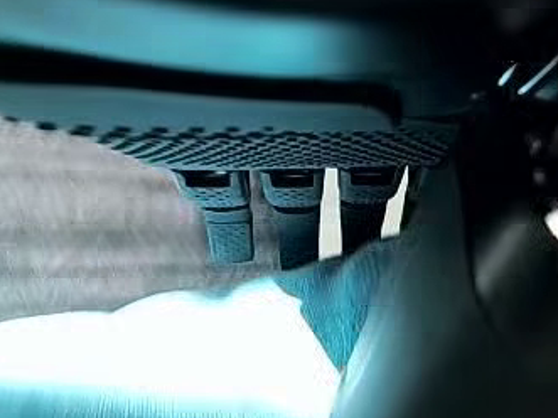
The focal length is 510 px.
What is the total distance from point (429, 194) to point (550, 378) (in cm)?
3.1

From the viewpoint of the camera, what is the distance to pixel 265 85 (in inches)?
2.75

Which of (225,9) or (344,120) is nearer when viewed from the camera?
(225,9)

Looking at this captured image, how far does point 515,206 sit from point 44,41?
0.063 metres

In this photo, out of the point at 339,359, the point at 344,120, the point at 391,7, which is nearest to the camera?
the point at 391,7

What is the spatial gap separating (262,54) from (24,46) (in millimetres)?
31

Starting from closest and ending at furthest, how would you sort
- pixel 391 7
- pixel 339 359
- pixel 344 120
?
pixel 391 7 → pixel 344 120 → pixel 339 359

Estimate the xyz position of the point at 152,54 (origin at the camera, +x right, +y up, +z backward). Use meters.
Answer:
(-0.016, 0.019, -0.066)

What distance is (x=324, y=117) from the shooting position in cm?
8.0

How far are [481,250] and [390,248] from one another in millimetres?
55

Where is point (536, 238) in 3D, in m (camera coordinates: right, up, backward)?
(0.032, -0.004, -0.060)

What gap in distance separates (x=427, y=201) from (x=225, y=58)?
0.122ft

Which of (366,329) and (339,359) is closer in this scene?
(366,329)

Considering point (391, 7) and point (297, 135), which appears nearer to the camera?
point (391, 7)

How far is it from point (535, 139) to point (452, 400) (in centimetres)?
3.8

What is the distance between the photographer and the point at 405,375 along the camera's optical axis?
77mm

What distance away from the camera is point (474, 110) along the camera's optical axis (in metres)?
0.073

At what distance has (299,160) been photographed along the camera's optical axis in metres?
0.105

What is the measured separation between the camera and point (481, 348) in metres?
0.065

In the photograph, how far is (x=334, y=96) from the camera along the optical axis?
7.3 cm

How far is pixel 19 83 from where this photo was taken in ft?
0.244

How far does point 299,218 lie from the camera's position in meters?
0.149

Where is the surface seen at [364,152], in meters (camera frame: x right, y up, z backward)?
(0.017, 0.011, -0.097)
